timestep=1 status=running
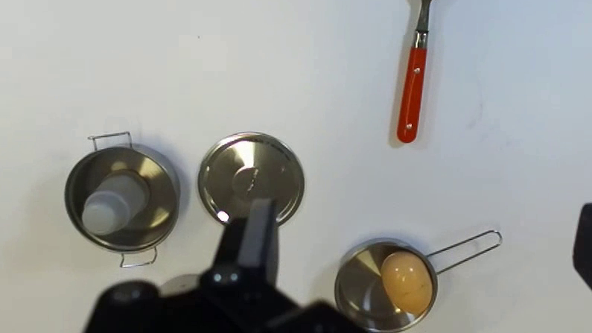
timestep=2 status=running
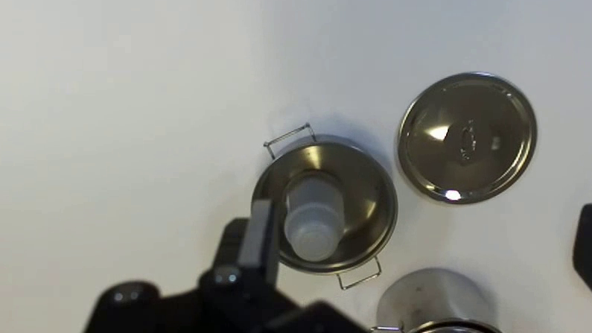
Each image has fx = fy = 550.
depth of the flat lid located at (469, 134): 15.0 in
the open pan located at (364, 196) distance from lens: 15.2 in
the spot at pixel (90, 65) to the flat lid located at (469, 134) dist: 10.5 in
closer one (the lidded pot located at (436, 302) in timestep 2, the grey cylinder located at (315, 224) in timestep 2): the grey cylinder
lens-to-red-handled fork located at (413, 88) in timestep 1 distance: 18.7 in
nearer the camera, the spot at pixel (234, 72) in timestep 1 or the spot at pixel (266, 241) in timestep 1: the spot at pixel (266, 241) in timestep 1
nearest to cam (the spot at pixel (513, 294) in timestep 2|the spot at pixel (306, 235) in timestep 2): the spot at pixel (306, 235) in timestep 2
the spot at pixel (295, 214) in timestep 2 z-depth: 13.4 in
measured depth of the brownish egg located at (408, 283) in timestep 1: 19.5 in
